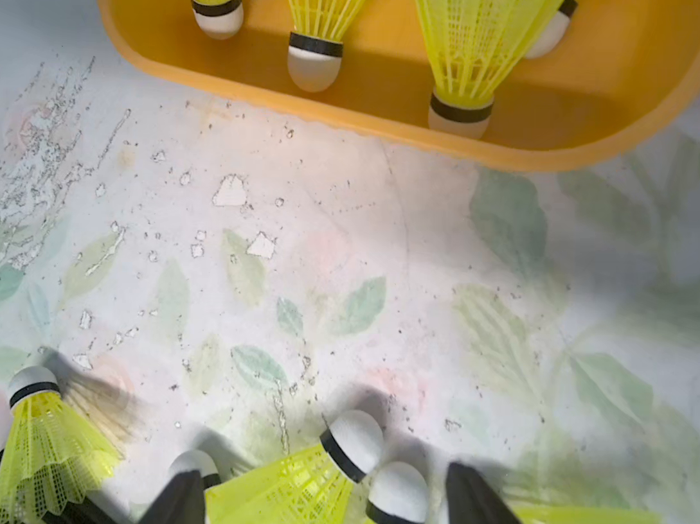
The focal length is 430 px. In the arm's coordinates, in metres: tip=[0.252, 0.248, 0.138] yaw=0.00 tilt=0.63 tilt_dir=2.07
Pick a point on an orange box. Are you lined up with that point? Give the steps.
Orange box: at (583, 101)
Spot straight below the gripper: (400, 370)
Gap right in the image ≈ 0.083 m
Gap up in the image ≈ 0.116 m
Image right, in the arm's axes = (cos(yaw), sin(yaw)) = (cos(0.00), sin(0.00)) = (1.000, 0.000)
Image up, in the arm's axes = (-sin(yaw), cos(yaw)) = (0.000, 1.000)
Move = gap right × image right + gap up × image up = 0.083 × (1.000, 0.000) + 0.116 × (0.000, 1.000) = (0.083, 0.116) m
New position = tip + move = (0.252, 0.248) + (0.083, 0.116) = (0.335, 0.364) m
Length of the move = √(0.083² + 0.116²) = 0.143 m
Lined up (within 0.02 m)? 0.143 ≥ 0.02, so no
